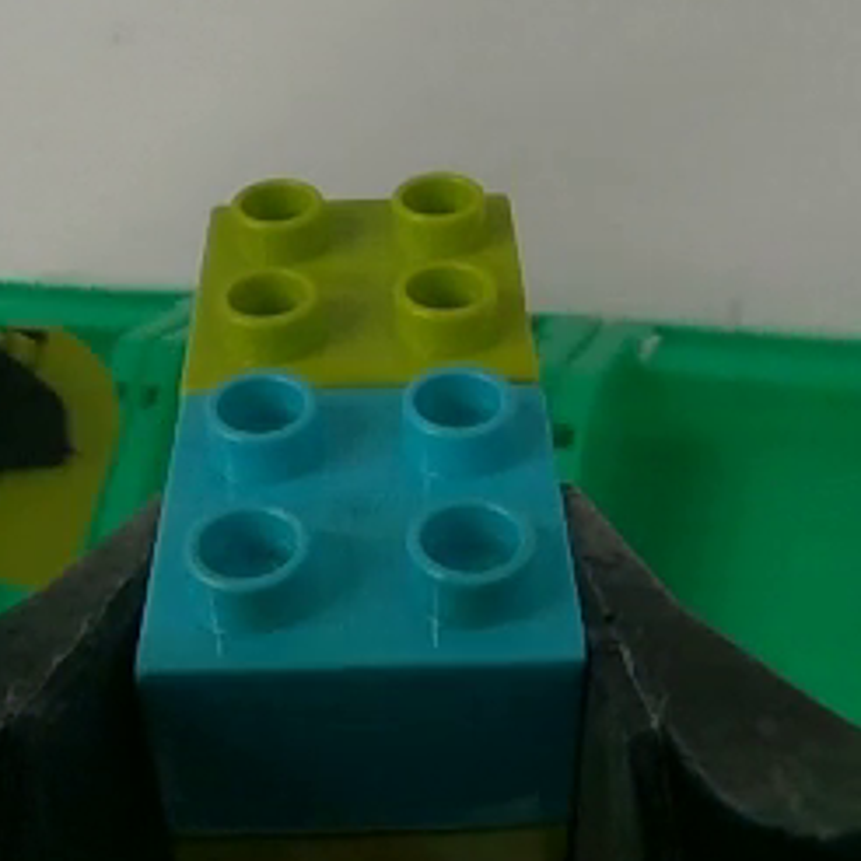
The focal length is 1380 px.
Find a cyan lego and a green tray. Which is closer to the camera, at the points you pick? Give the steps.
Cyan lego: pixel (365, 635), depth ≈ 9.7 cm
Green tray: pixel (838, 502), depth ≈ 40.2 cm
Compare the depths: 9.7 < 40.2
Closer: cyan lego
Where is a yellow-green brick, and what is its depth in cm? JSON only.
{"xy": [386, 292], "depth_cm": 13.2}
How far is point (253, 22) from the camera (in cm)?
53.8
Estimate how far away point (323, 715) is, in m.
0.097
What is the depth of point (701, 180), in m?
0.458
